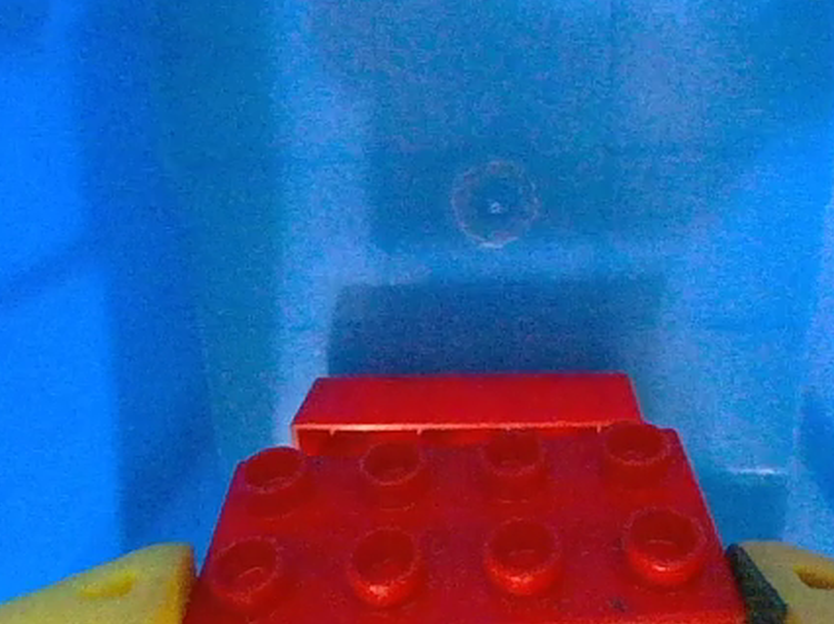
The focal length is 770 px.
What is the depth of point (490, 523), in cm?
8.9
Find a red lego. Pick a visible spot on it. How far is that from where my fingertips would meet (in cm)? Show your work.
Where the fingertips would meet: pixel (467, 591), depth ≈ 9.3 cm
Red lego: pixel (445, 581), depth ≈ 8.2 cm
Forward = object depth - fingertip depth = 8.2 - 9.3 = -1.1 cm
Right of the fingertips ≈ -0.2 cm
Down from the fingertips ≈ -0.5 cm
Distance = √(forward² + right² + down²) = √((-1.1)² + (-0.2)² + (-0.5)²) = 1.2 cm
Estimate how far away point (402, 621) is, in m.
0.08
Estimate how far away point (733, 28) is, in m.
0.13
